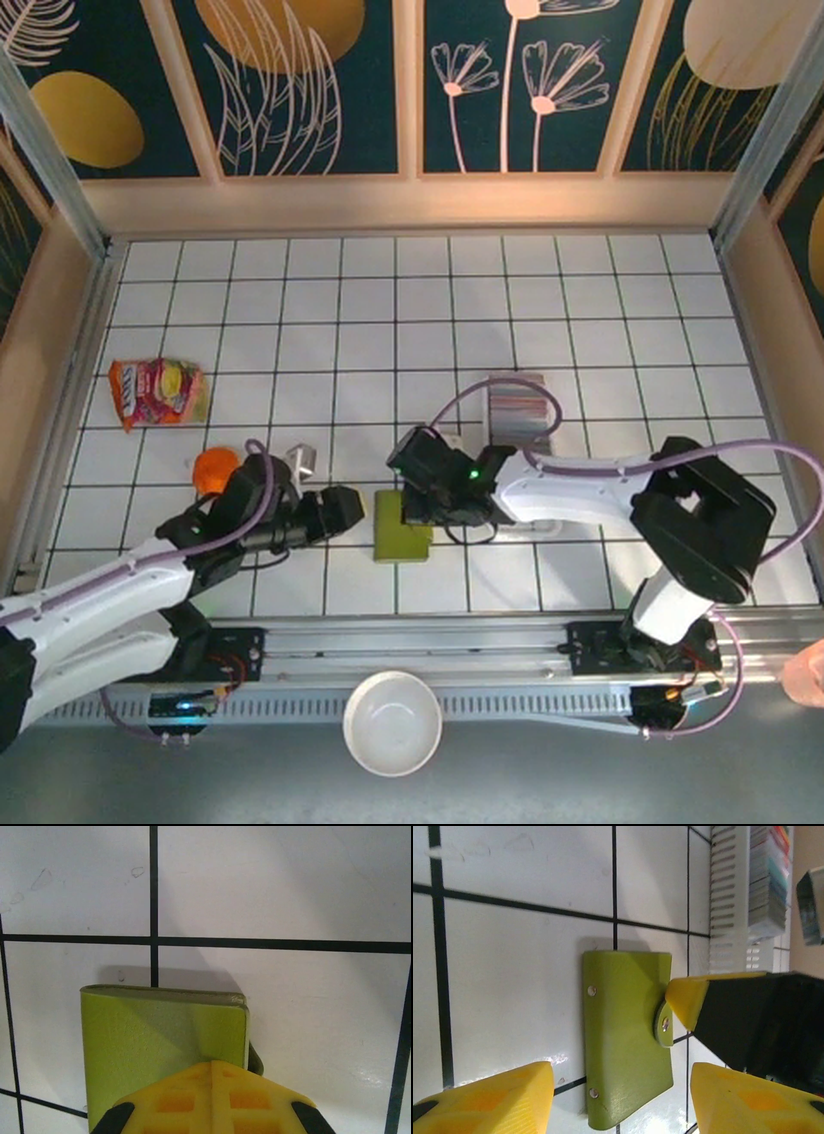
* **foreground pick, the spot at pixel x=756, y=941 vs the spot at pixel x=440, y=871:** The spot at pixel x=440, y=871.
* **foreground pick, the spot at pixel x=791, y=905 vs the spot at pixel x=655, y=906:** The spot at pixel x=655, y=906.
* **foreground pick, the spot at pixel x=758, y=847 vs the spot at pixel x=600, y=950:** The spot at pixel x=600, y=950.
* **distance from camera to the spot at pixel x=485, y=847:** 4.4 inches.
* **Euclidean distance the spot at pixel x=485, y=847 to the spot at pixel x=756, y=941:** 12.1 inches.
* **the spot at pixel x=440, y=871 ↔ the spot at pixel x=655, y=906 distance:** 5.8 inches.
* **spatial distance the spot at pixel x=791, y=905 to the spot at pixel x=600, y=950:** 24.6 inches.
